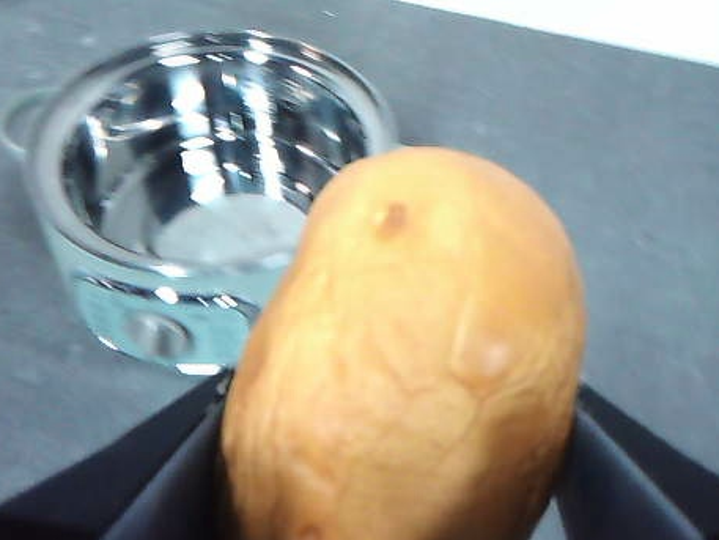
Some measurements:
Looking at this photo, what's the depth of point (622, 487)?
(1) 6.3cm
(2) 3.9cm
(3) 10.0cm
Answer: (3)
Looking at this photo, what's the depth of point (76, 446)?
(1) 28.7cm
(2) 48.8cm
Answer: (2)
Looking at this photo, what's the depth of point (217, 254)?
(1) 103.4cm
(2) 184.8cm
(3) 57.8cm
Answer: (3)
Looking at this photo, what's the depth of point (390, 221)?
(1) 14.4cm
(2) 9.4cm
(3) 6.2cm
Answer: (2)
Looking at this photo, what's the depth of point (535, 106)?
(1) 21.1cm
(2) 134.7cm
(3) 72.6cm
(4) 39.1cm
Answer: (3)
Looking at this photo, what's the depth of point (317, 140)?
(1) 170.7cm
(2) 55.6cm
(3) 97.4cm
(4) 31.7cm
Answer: (2)
